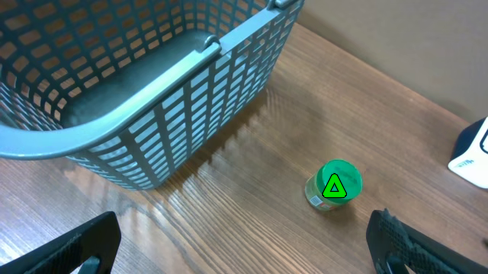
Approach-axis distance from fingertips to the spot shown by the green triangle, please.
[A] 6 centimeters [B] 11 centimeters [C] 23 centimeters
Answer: [C]
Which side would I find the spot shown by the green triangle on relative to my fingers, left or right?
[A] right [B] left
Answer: [A]
